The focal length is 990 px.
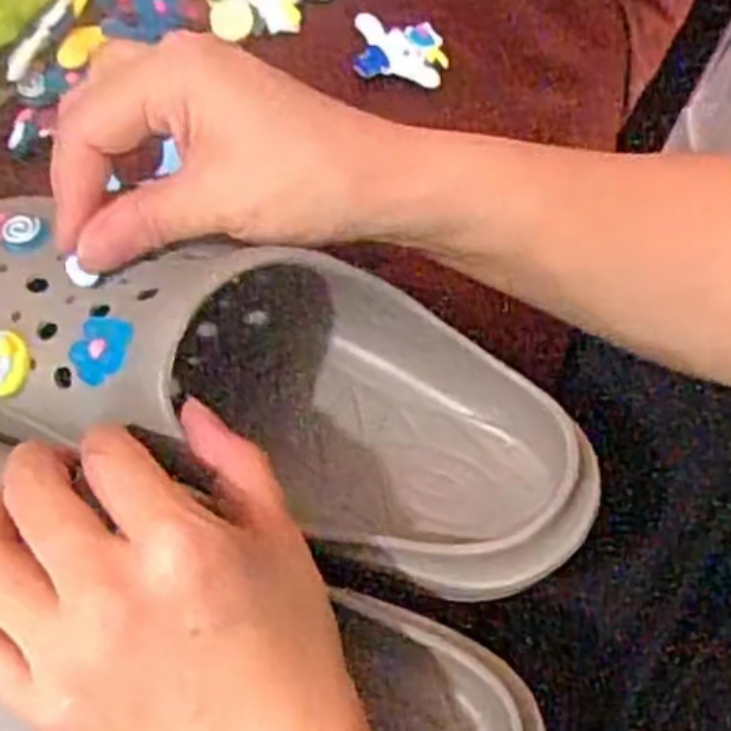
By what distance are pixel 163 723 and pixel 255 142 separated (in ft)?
0.620

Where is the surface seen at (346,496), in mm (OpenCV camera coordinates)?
(-7, 52, 387)

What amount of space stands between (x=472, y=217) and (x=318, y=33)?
0.197m

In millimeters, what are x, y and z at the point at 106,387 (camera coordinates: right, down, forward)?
(-88, 8, 341)

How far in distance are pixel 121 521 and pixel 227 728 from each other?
6.6cm

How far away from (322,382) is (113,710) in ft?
0.573

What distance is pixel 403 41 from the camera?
19.44 inches

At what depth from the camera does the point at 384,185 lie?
350 mm

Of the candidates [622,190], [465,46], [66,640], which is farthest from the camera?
[465,46]

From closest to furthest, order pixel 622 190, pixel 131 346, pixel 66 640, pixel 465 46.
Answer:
pixel 66 640, pixel 131 346, pixel 622 190, pixel 465 46

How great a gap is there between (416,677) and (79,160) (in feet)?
0.712

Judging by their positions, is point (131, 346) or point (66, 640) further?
point (131, 346)

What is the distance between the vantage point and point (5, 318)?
37.7 cm

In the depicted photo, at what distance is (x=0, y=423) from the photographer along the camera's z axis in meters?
0.389

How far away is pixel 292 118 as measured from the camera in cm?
34.8

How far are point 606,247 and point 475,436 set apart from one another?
0.288 feet

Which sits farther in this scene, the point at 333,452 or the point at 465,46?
the point at 465,46

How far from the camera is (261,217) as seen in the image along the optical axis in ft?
1.151

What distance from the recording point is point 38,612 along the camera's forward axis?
26.5 centimetres

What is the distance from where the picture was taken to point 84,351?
0.350 metres

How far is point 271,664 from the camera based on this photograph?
270 mm

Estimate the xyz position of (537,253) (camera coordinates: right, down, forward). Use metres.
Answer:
(0.065, -0.041, 0.378)

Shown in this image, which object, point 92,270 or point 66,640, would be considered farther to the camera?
point 92,270
